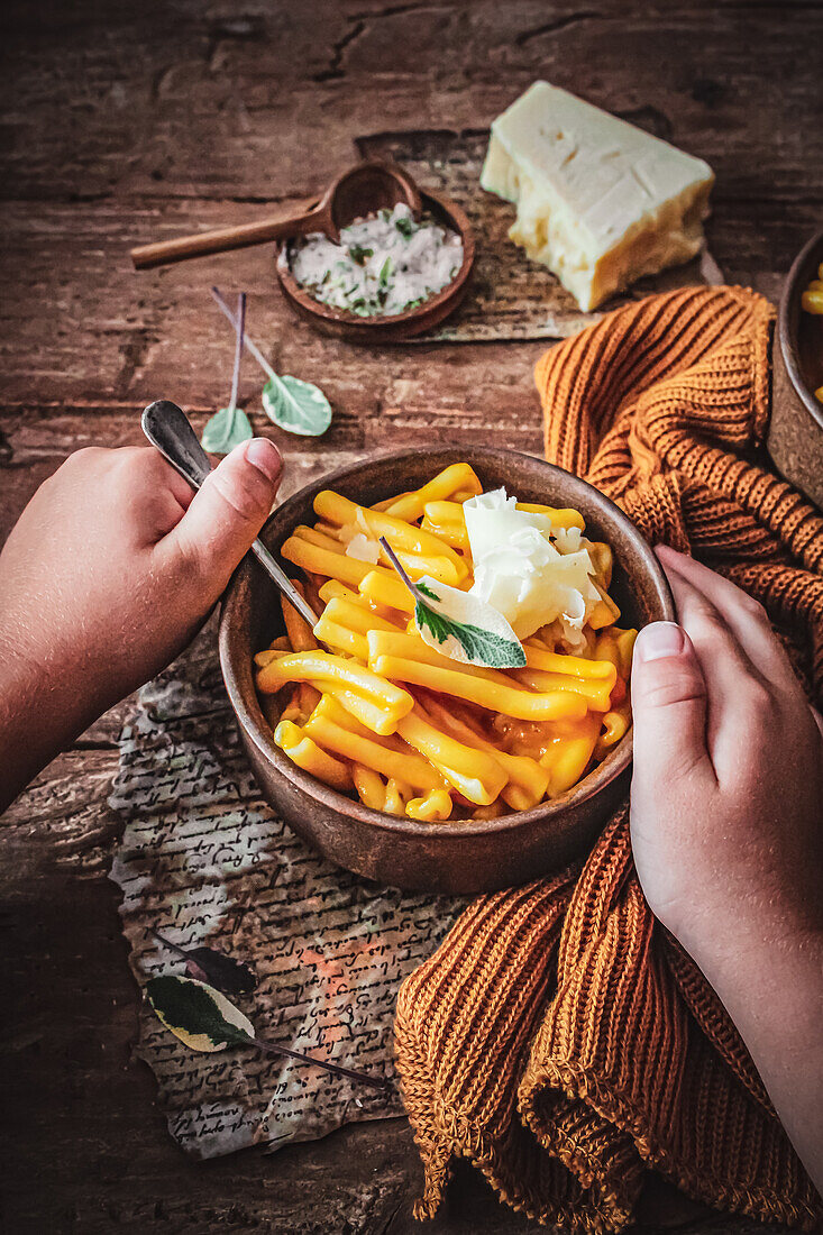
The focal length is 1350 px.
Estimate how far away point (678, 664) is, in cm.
43.4
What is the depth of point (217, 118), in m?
0.706
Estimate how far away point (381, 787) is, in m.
0.434
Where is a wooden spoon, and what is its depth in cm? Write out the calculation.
Location: (317, 218)
Edge pixels: (136, 264), (413, 181)
Apparent size = √((413 - 136)² + (264 - 181)²) = 289 px
Actual size ≈ 13.3 cm
Depth = focal length × actual size / apparent size = 1350 × 13.3 / 289 = 62.1 cm
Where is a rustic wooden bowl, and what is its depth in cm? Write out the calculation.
Location: (409, 836)
Edge pixels: (402, 885), (479, 447)
Apparent size = √((479 - 402)² + (885 - 447)²) = 445 px
Actual size ≈ 14.7 cm
Depth = focal length × actual size / apparent size = 1350 × 14.7 / 445 = 44.6 cm
